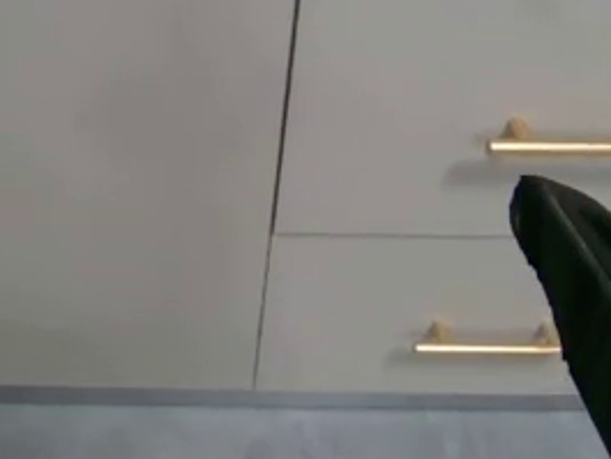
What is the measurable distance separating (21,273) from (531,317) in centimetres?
39.3

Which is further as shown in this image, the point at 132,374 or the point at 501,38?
the point at 132,374

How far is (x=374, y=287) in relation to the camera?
576 millimetres

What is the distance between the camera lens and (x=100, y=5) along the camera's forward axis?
0.395 metres

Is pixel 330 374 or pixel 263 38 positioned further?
pixel 330 374

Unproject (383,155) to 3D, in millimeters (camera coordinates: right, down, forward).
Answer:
(47, -47, 489)

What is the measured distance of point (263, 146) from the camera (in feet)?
1.551

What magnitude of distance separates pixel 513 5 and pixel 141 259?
11.31 inches

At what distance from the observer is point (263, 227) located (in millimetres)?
520

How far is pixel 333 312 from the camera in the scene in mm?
590

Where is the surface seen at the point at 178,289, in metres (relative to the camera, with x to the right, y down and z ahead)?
(-0.095, 0.044, 0.556)

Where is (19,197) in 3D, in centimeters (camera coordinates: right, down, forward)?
(-19.1, -2.2, 48.3)

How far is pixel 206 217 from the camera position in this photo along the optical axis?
1.674ft

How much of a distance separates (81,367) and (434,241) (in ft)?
0.997

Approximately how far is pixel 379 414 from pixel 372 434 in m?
0.024

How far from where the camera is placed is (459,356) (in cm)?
64.4

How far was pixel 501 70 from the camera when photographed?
457mm

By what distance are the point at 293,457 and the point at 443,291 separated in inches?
9.10

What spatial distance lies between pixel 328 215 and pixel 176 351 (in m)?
0.185

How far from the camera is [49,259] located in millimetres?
525

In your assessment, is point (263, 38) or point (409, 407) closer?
point (263, 38)
